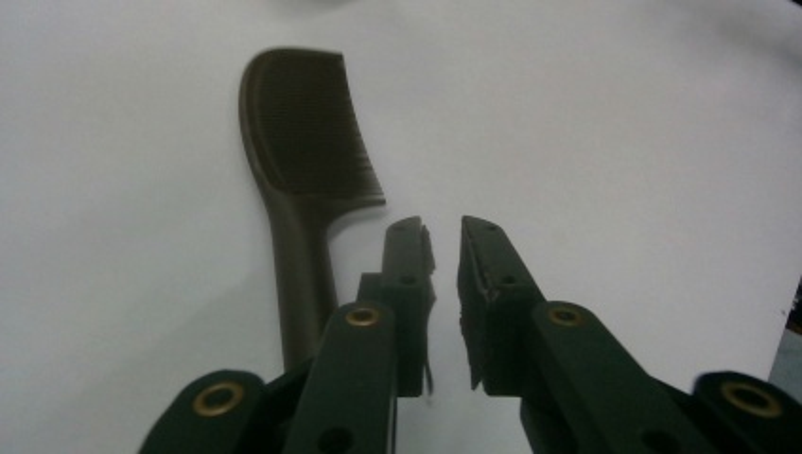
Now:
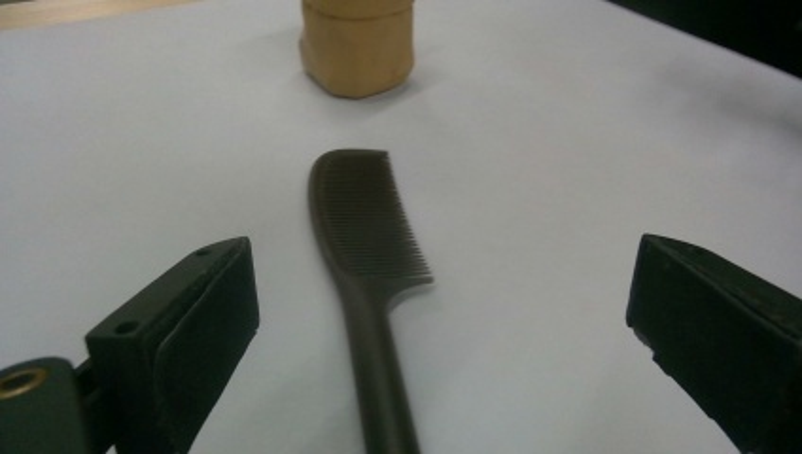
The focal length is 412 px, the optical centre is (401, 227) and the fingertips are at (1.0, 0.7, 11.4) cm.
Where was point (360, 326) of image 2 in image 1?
[290, 251]
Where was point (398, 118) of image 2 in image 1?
[358, 16]
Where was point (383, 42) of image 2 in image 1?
out of view
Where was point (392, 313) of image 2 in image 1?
[333, 239]
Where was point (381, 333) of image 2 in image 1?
[315, 261]
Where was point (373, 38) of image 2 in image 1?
out of view
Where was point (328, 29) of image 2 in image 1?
out of view
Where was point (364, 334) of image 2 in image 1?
[293, 260]
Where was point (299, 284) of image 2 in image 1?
[222, 202]
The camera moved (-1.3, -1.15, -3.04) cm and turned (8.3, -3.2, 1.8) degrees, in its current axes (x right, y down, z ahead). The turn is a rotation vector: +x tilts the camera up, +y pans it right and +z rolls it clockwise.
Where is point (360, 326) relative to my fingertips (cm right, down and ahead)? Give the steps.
In image 1: (290, 251)
Lens distortion: small
Without the rotation = (290, 251) rotated by (-8.3, 3.2, -1.8) degrees = (314, 314)
Shift in x = 314 − 360 = -46 px
Pixels from centre = 314 − 401 = -87 px
Depth = (focal length × move right − pixels from centre × move ahead) / shift = (412 × (-1.3) − (-87) × (-3.04)) / (-46) = (-535.6 − 264.48) / (-46) = -800.08 / (-46) = 17.4 cm
Right of the camera = (x − centre x) × depth / focal length = (360 − 401) × 17.4 / 412 = -1.7 cm
Down from the camera = (y − centre y) × depth / focal length = (326 − 227) × 17.4 / 412 = 4.2 cm
From the fingertips = (right, down, depth) − fingertips = (-1.7, 4.2, 17.4) − (1.0, 0.7, 11.4) = (-2.7, 3.5, 6.0) cm
Between the fingers? no
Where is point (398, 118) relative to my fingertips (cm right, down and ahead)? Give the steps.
In image 1: (358, 16)
Lens distortion: small
Without the rotation = (358, 16) rotated by (-8.3, 3.2, -1.8) degrees = (378, 88)
Shift in y = 88 − 118 = -30 px
Pixels from centre = 88 − 227 = -139 px
Depth = (focal length × move down − pixels from centre × move ahead) / shift = (412 × (-1.15) − (-139) × (-3.04)) / (-30) = (-473.8 − 422.56) / (-30) = -896.36 / (-30) = 29.9 cm
Right of the camera = (x − centre x) × depth / focal length = (398 − 401) × 29.9 / 412 = -0.2 cm
Down from the camera = (y − centre y) × depth / focal length = (118 − 227) × 29.9 / 412 = -7.9 cm
From the fingertips = (right, down, depth) − fingertips = (-0.2, -7.9, 29.9) − (1.0, 0.7, 11.4) = (-1.2, -8.6, 18.5) cm
Between the fingers? no
